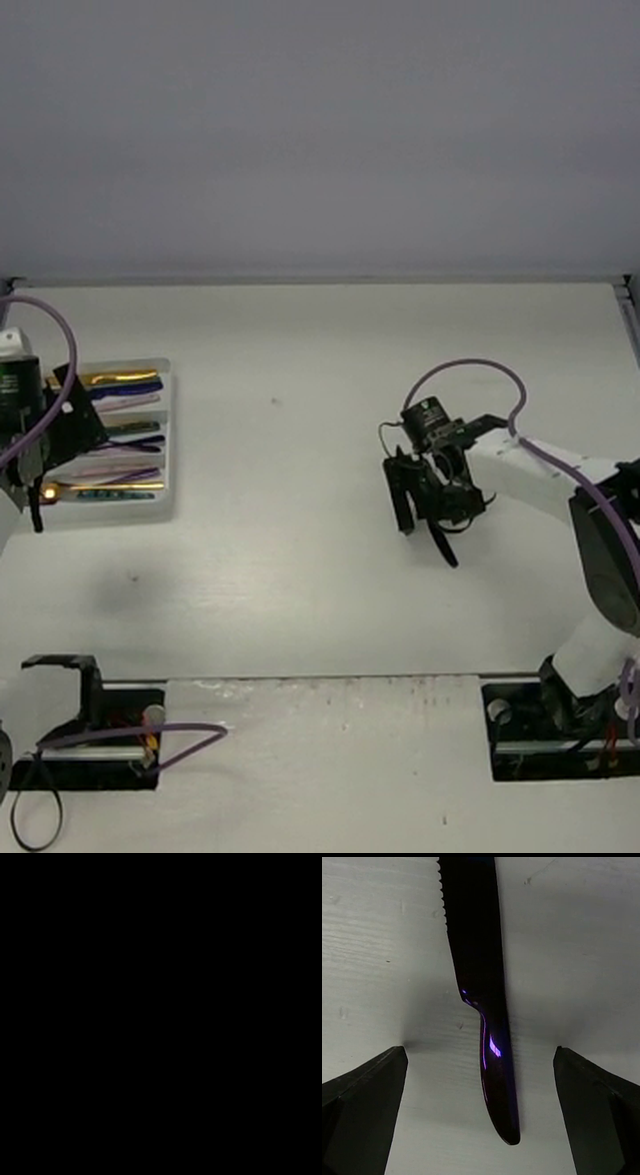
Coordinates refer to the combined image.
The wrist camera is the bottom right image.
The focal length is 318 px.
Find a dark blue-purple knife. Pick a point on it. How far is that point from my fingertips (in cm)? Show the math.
Where the fingertips would meet: at (478, 1054), depth ≈ 14.9 cm
Dark blue-purple knife: at (479, 972), depth ≈ 12.6 cm
Forward = object depth - fingertip depth = 12.6 - 14.9 = -2.3 cm
Right of the fingertips ≈ 0.1 cm
Down from the fingertips ≈ -3.6 cm
Distance = √(forward² + right² + down²) = √((-2.3)² + 0.1² + (-3.6)²) = 4.3 cm
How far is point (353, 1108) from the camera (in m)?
0.089
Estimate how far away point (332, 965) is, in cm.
12.9
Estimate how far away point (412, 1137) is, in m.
0.192
